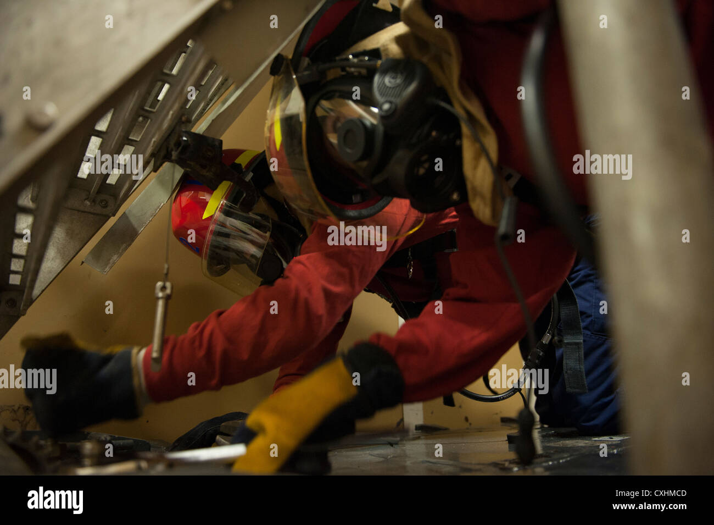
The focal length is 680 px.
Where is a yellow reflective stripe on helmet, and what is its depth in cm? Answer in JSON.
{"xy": [277, 126], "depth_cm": 90.0}
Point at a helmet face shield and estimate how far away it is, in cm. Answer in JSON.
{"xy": [290, 147], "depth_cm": 88.1}
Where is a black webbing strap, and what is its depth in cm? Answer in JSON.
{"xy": [572, 341], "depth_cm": 113.2}
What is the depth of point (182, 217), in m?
1.15
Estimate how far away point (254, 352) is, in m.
0.90
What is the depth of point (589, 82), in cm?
49.8
